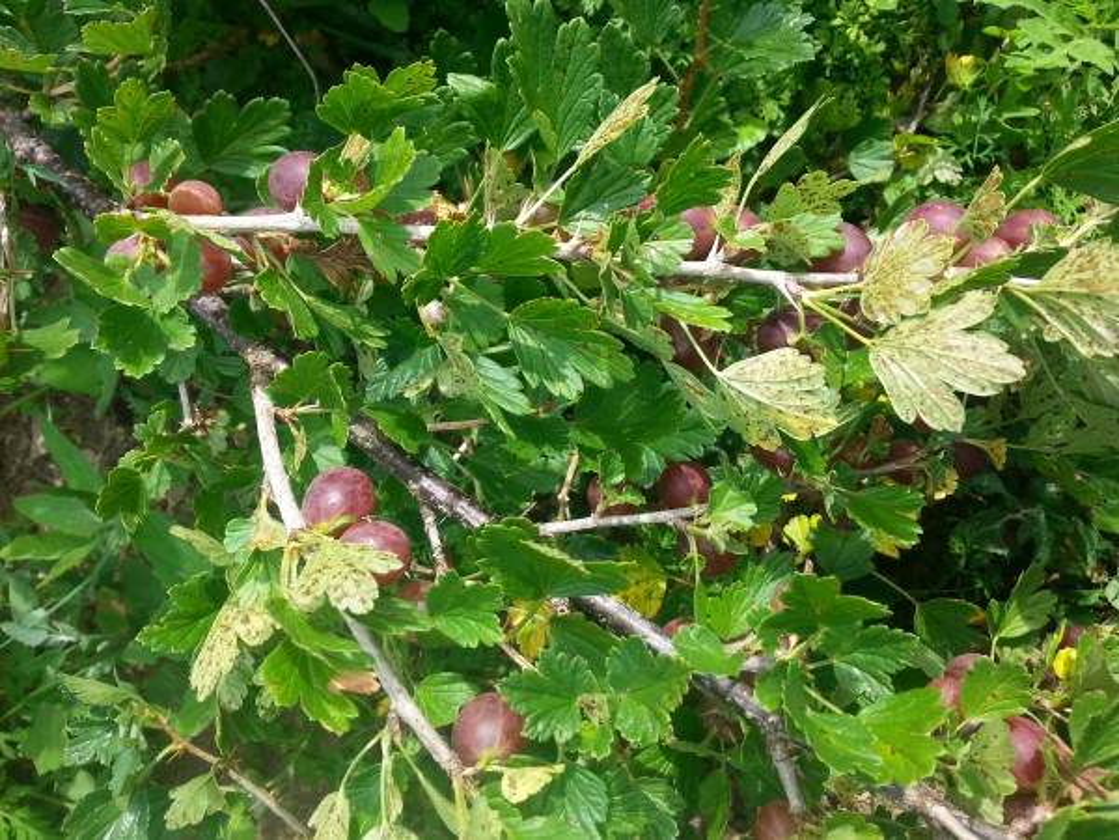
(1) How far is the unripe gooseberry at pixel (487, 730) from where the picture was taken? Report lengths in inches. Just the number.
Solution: 15.5
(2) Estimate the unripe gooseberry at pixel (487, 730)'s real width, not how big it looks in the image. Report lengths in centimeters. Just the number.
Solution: 1.7
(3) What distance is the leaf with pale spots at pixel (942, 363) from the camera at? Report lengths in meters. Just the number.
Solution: 0.367
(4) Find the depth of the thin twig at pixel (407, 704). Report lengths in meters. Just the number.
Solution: 0.382
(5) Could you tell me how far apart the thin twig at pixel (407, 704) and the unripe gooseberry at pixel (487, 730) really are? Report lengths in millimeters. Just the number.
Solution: 24
